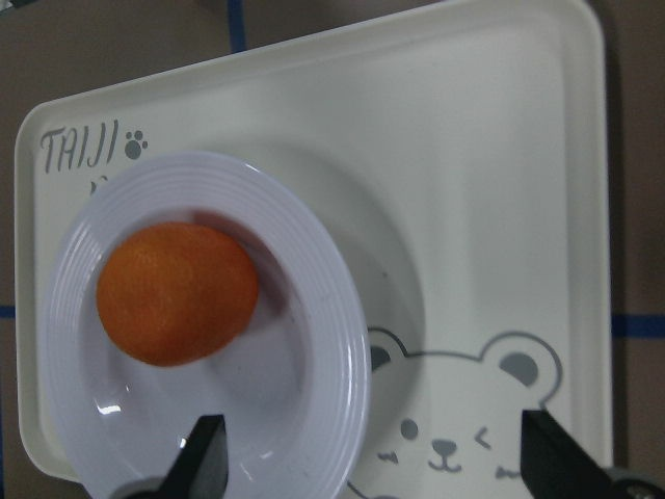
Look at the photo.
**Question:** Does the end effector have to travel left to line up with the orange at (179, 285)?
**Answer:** Yes.

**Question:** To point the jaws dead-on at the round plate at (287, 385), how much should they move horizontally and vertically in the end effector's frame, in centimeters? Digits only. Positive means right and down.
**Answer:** (-3.8, 2.4)

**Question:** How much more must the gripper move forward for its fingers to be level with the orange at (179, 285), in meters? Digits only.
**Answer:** 0.062

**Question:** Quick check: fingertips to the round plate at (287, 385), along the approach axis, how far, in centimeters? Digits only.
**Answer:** 10.0

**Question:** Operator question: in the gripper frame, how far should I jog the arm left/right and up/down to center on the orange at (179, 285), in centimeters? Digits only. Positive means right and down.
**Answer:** (-8.3, -3.7)

